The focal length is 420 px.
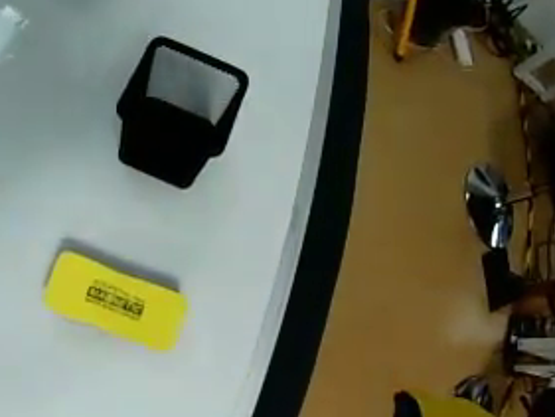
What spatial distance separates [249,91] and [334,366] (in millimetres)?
1054

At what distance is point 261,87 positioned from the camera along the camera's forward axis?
1.393 feet

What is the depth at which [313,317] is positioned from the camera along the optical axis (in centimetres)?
39.2

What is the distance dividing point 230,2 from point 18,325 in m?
0.405

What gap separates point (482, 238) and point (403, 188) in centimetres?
48.2

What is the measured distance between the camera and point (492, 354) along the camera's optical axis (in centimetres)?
155.5

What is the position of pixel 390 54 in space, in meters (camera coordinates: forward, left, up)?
(1.692, -0.521, 0.651)

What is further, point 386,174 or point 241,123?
point 386,174

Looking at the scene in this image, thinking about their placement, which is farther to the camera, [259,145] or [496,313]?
[496,313]

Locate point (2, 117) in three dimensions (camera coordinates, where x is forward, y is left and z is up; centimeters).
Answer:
(31.3, 24.5, 8.7)

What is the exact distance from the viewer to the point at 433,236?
152.8cm

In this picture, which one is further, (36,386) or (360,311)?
(360,311)

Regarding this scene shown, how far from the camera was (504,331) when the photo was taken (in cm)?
161.1

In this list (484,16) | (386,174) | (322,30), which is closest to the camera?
(322,30)

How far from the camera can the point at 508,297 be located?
162.0 cm

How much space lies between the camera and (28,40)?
1.112 feet

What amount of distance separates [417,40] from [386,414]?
4.930 feet

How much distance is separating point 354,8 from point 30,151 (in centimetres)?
44.8

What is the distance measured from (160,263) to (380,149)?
4.271 feet

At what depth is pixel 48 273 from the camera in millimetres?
302

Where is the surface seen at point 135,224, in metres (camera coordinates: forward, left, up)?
(0.341, 0.121, -0.013)

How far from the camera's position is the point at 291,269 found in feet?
1.277

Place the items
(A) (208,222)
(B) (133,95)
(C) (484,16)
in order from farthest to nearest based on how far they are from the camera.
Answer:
(C) (484,16) → (A) (208,222) → (B) (133,95)
